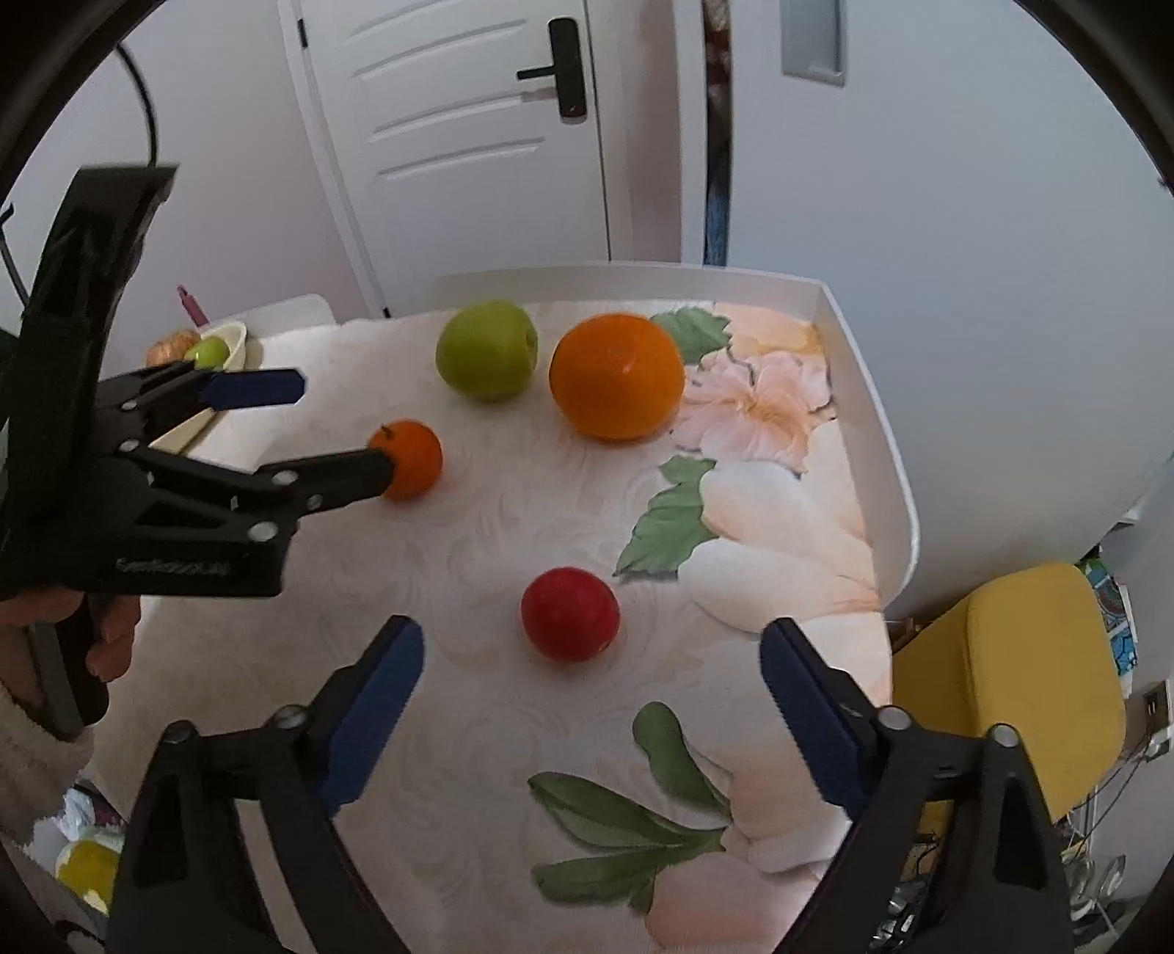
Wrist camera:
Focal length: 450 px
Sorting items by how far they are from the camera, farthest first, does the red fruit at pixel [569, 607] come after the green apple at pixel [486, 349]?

Yes

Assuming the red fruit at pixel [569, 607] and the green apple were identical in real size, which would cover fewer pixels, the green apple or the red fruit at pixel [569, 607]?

The green apple

